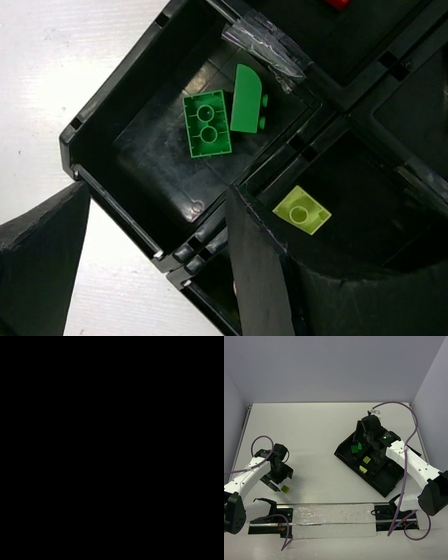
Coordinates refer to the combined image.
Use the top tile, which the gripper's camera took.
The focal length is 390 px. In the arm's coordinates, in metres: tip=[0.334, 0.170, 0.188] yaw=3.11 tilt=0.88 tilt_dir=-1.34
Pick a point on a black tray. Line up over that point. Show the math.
Black tray: pixel (127, 62)
Spot straight below the gripper: (228, 161)
Gap right in the picture ≈ -0.052 m
Gap up in the picture ≈ 0.067 m
Picture right, in the arm's axes = (cos(yaw), sin(yaw)) = (cos(3.11), sin(3.11)) = (-1.000, 0.032)
Picture up, in the arm's axes = (-sin(yaw), cos(yaw)) = (-0.032, -1.000)
Move = gap right · picture right + gap up · picture up = -0.052 · (-1.000, 0.032) + 0.067 · (-0.032, -1.000) = (0.050, -0.069) m
New position = tip + move = (0.334, 0.170) + (0.050, -0.069) = (0.384, 0.101) m
Length of the move = √(0.050² + (-0.069)²) = 0.085 m
Already lined up (within 0.02 m)? 0.085 ≥ 0.02, so no
